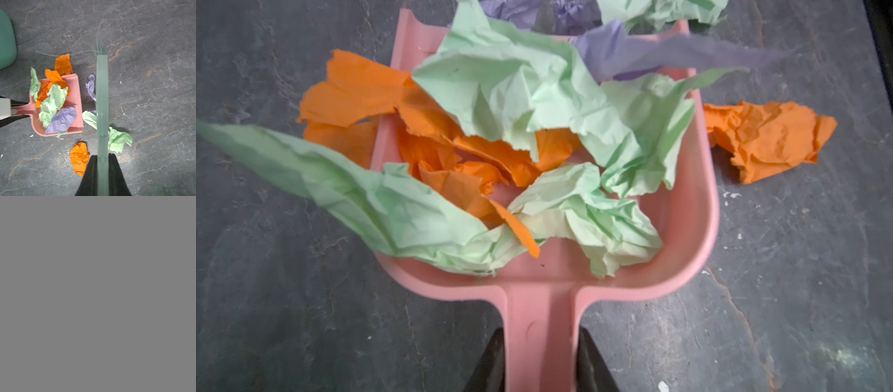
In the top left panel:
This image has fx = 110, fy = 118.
Could you work out the distance between the lilac wad seen at column 91, row 86 and the point at column 125, row 135 (millimetres)?
About 168mm
Looking at this photo, what's the depth of the lilac wad seen at column 91, row 86 (millimetres)?
About 339mm
If I'm looking through this camera, how far away is the point at column 170, row 160 (millimetres)?
About 304mm
Tell me if the point at column 116, row 89 is beyond 800mm from the camera. True or false?
False
What's the distance between the point at column 73, row 66 and the point at column 170, row 160 (millimetres)?
About 388mm
